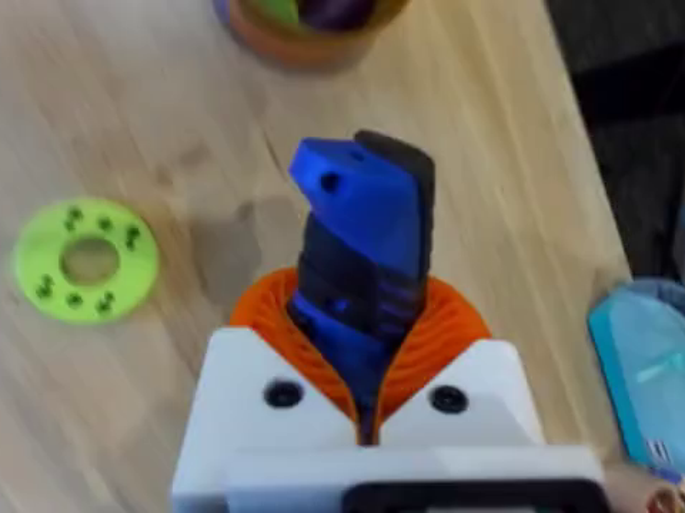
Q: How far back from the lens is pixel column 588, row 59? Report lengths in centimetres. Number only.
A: 179.9
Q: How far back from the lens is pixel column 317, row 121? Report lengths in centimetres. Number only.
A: 44.3
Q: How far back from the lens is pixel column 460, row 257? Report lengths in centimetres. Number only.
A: 50.7
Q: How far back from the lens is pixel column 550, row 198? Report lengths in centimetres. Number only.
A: 54.3
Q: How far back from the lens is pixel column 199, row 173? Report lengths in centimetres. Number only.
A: 40.9
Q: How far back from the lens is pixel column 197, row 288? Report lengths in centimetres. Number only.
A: 41.5
